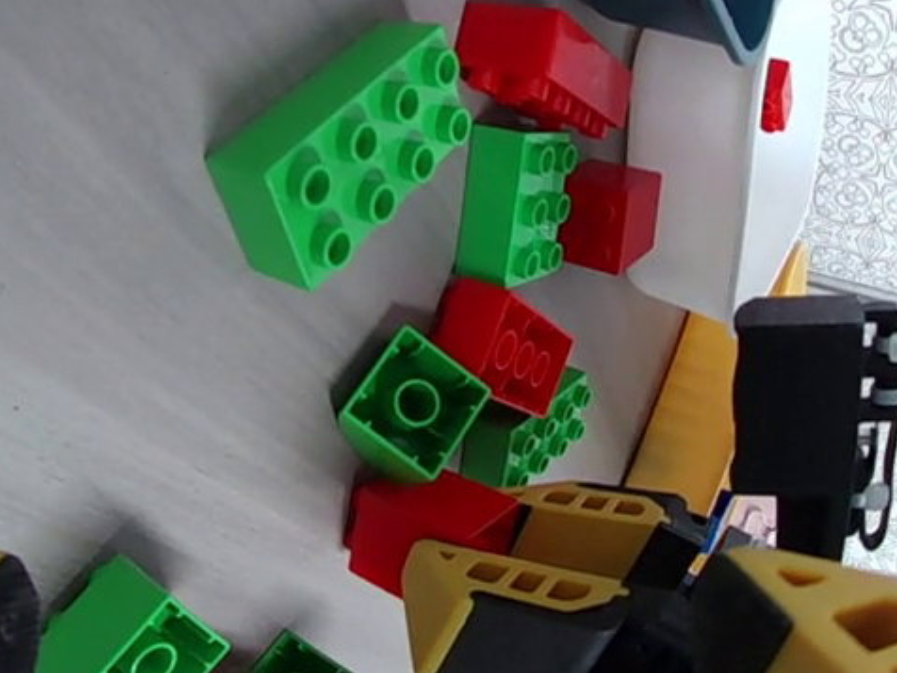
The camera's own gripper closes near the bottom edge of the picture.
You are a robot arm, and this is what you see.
the green brick at (323, 170) lateral position vs fingertips - Left: 0.5 cm.
the green brick at (323, 170) distance to camera - 16.2 cm.
the green brick at (323, 170) vertical offset from gripper line, gripper frame - Up: 2.1 cm.
